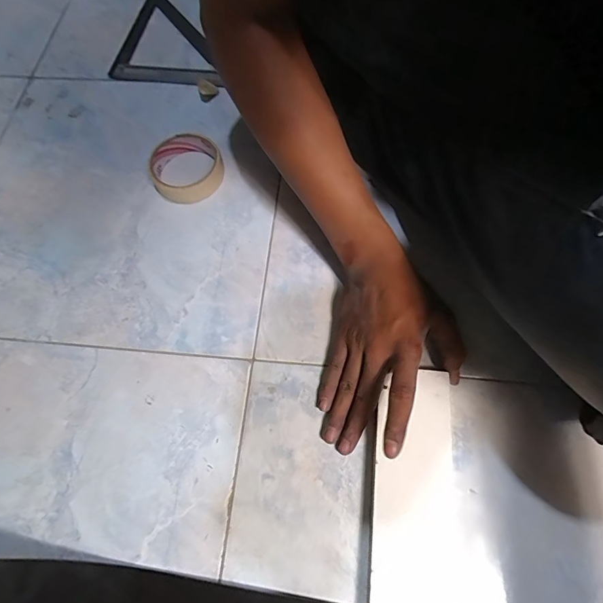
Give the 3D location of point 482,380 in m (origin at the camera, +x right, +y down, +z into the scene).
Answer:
(0.176, 0.077, 0.370)

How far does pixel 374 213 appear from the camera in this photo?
36.5cm

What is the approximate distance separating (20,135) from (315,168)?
18.14 inches

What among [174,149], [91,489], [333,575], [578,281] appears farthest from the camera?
[174,149]

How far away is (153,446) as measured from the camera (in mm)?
365

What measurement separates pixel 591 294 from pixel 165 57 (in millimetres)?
644

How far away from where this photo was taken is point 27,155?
1.721 ft

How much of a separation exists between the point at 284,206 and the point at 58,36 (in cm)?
52.2

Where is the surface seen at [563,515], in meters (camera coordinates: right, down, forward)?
(0.227, 0.185, 0.327)

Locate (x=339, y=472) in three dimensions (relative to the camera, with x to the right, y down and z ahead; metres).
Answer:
(0.035, 0.157, 0.350)

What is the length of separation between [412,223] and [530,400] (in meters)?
0.22

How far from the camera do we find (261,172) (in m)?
0.48

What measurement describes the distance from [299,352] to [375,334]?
87 millimetres

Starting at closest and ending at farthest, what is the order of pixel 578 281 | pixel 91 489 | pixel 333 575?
1. pixel 578 281
2. pixel 333 575
3. pixel 91 489

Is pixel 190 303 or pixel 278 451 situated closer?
pixel 278 451

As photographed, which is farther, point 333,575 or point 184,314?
point 184,314

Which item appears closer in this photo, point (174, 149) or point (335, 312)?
point (335, 312)

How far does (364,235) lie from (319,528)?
26.7cm

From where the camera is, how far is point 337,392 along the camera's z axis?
364 mm

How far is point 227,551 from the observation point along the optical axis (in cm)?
33.0

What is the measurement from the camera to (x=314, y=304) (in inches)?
16.21

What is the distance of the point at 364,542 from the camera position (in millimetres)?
327

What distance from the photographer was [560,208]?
234mm
